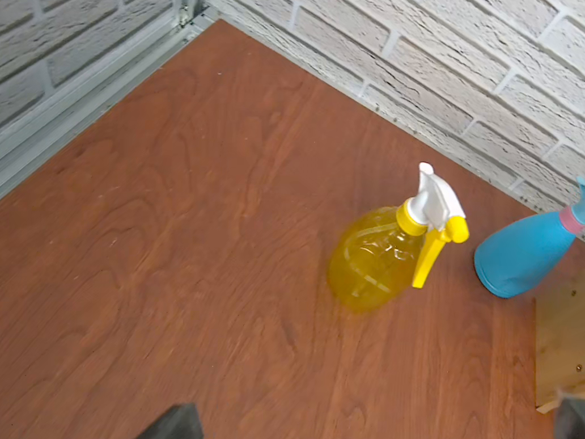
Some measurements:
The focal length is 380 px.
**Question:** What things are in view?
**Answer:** A yellow spray bottle, a blue bottle, and part of a light wooden object are on a brown wood-grain surface beside white brick-patterned walls.

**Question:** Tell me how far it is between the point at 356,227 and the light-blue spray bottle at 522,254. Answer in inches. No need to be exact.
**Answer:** 9

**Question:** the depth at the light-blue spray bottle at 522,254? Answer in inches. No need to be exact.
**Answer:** 17

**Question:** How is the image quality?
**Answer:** The scene is evenly lit and fairly clear, though the dark parts at the bottom edge are blurry.

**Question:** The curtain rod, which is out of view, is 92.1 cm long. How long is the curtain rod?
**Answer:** 92.1 cm

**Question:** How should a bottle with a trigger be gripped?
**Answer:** Around its body, avoiding the trigger

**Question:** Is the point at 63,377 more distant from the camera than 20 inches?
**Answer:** no

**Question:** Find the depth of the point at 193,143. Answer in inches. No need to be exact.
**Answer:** 19

